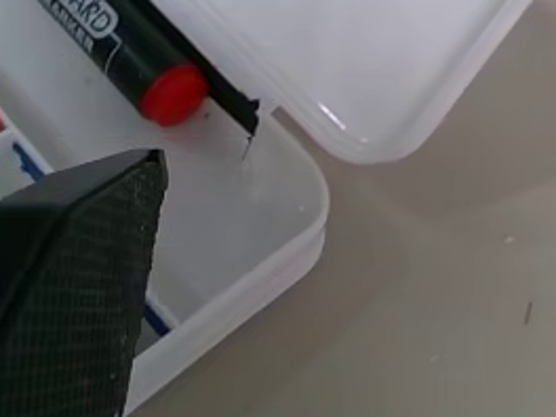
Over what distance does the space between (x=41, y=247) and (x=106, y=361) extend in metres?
0.02

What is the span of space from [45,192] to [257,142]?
0.13 metres

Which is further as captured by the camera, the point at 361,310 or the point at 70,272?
the point at 361,310

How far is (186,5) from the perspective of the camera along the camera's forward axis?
22.2 cm

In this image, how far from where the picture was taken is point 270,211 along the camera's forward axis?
0.21m

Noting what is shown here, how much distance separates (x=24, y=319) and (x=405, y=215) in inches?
6.12

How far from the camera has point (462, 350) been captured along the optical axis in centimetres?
19.9

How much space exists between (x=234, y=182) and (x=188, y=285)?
0.03m

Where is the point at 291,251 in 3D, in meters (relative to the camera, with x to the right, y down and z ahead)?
(0.004, 0.009, 0.192)

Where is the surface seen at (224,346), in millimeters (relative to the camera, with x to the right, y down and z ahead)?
(-11, 30, 194)

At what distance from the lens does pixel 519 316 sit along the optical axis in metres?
0.20

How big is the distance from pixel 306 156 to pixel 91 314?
0.418ft

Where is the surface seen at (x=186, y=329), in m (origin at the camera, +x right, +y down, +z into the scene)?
(-0.018, 0.025, 0.181)

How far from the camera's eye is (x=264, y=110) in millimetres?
210

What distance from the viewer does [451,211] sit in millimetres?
218

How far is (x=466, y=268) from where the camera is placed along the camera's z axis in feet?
0.69

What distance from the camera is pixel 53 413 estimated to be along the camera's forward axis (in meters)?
0.07

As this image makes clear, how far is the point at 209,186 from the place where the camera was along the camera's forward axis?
209 millimetres

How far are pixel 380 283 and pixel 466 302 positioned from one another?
0.86 inches
